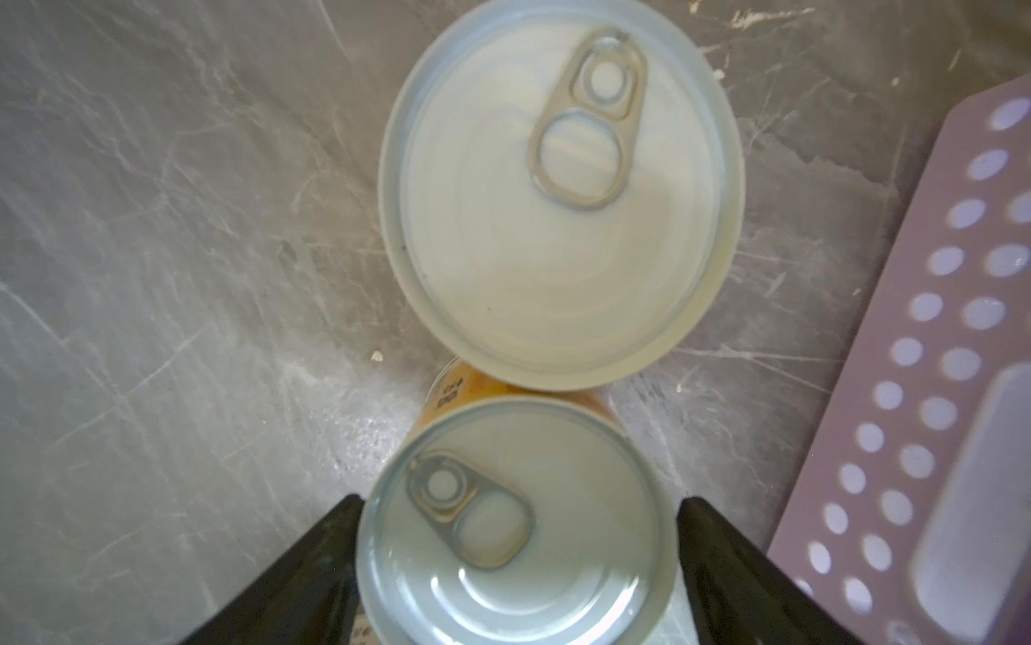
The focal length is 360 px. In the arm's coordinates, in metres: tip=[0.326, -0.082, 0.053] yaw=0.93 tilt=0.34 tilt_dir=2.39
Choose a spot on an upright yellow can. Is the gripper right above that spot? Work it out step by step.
Upright yellow can: pixel (514, 559)
Where the gripper would land: (518, 516)
Error right in the picture ≈ -0.001 m
Error up in the picture ≈ -0.003 m
Picture right, in the arm's axes = (cos(yaw), sin(yaw)) = (cos(0.93), sin(0.93)) = (0.598, 0.802)
Picture up, in the arm's axes = (-sin(yaw), cos(yaw)) = (-0.802, 0.598)
Move = error right × picture right + error up × picture up = -0.001 × (0.598, 0.802) + (-0.003) × (-0.802, 0.598) = (0.002, -0.003) m
New position = tip + move = (0.326, -0.082) + (0.002, -0.003) = (0.328, -0.085) m
Length of the move = √(0.002² + (-0.003)²) = 0.004 m
Lined up (within 0.02 m)? 0.004 < 0.02, so yes
